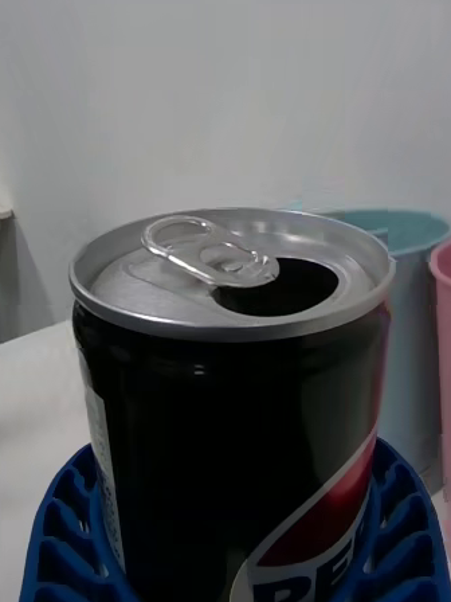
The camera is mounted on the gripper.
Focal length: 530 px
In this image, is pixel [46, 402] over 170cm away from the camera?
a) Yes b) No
b
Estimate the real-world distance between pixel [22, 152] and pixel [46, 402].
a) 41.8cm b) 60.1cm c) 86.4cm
c
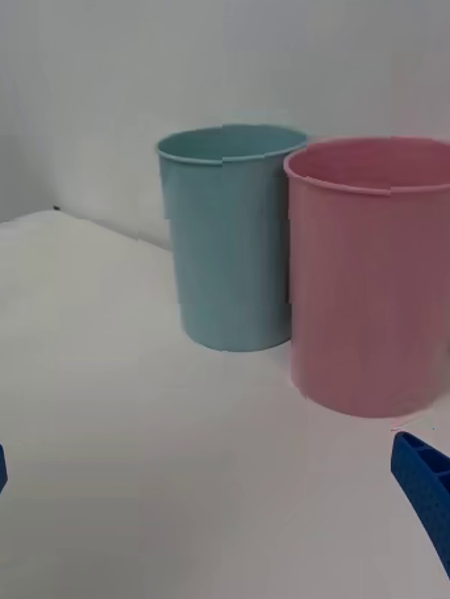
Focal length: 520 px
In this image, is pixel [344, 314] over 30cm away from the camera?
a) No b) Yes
b
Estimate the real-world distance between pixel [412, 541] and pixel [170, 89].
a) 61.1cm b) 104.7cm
a
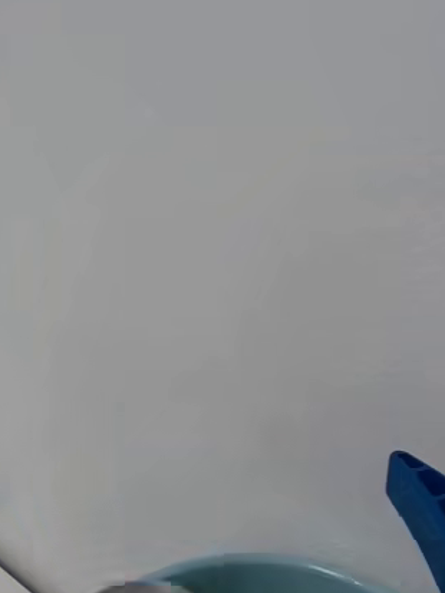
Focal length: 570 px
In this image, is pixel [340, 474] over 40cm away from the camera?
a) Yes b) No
b
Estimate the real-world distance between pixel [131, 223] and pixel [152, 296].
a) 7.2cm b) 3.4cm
b
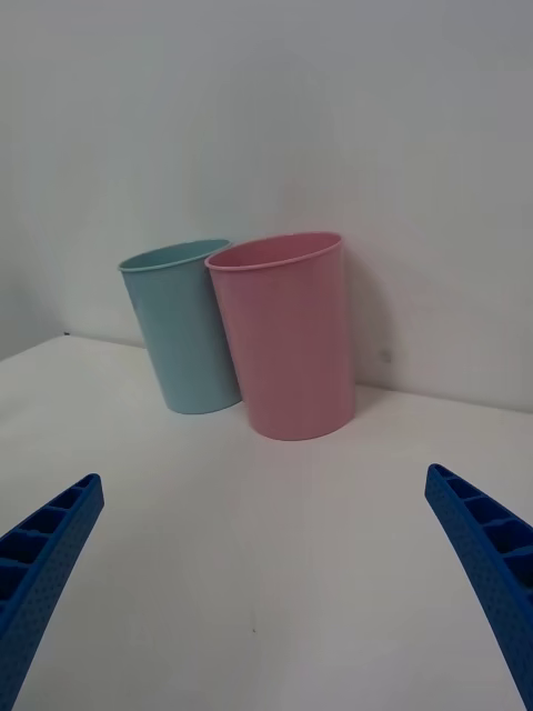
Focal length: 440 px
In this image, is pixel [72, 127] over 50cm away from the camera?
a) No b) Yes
b
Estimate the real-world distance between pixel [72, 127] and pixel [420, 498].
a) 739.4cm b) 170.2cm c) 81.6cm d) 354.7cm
c
